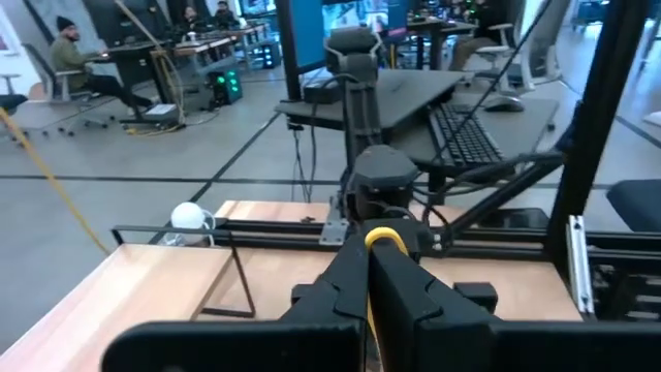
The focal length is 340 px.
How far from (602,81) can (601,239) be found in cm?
33.7

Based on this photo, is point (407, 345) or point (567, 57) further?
point (567, 57)

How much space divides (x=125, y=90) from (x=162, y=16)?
3.280 feet

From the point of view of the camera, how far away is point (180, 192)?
105.04 inches

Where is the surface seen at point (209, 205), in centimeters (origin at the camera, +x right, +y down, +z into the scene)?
(-90.4, 11.5, 243.5)

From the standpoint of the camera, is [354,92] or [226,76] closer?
[354,92]

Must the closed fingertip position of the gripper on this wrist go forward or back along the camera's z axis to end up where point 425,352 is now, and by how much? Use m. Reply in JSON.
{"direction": "back", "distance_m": 0.053}

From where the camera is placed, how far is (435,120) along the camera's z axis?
1.031 metres

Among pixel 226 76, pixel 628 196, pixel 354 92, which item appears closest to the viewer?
pixel 354 92

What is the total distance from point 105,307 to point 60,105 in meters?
5.607

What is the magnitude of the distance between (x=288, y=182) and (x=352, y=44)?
7.153 feet

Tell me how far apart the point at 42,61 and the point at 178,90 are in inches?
68.54

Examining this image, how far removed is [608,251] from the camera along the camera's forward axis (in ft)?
1.962

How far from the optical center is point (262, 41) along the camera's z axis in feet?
16.279

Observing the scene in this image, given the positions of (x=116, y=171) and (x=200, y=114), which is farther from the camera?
(x=200, y=114)

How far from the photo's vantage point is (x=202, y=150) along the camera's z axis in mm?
3361

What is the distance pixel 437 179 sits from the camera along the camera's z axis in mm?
857

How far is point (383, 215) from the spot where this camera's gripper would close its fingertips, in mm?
232

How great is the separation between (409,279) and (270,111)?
444.6 cm

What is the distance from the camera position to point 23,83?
13.921 feet

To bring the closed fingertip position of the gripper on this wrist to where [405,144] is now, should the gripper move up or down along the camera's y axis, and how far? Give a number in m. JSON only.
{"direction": "up", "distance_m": 0.148}

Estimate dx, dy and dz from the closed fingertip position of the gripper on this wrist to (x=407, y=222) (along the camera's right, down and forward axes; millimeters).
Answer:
(56, 10, 187)

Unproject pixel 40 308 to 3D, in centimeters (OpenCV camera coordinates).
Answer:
(-149.7, 61.0, 169.5)

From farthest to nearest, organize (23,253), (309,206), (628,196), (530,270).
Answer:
(23,253), (628,196), (309,206), (530,270)

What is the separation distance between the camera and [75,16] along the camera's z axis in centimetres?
406.1

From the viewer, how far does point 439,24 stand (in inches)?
131.95

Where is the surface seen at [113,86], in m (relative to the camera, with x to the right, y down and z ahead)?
(-2.624, -1.229, 3.950)
